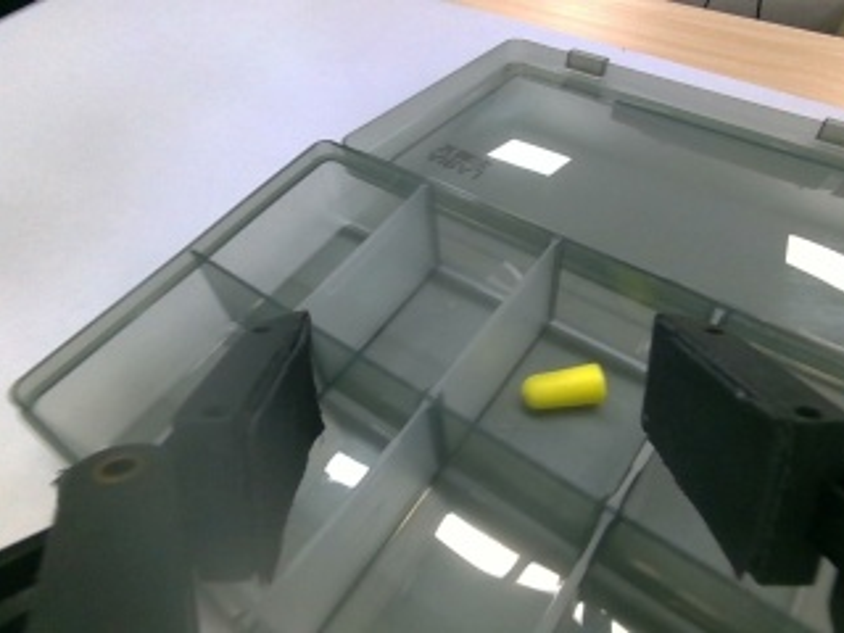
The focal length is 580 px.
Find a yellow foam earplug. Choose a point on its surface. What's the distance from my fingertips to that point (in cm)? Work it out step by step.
Where the fingertips would meet: at (474, 349), depth ~ 11.2 cm
Yellow foam earplug: at (568, 389), depth ~ 17.2 cm
Ahead = object depth - fingertip depth = 17.2 - 11.2 = 6.0 cm
Right of the fingertips ~ 3.3 cm
Down from the fingertips ~ 1.6 cm
Distance = sqrt(ahead**2 + right**2 + down**2) = sqrt(6.0**2 + 3.3**2 + 1.6**2) = 7.0 cm
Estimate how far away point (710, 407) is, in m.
0.077
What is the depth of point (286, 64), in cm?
32.5
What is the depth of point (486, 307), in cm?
20.7
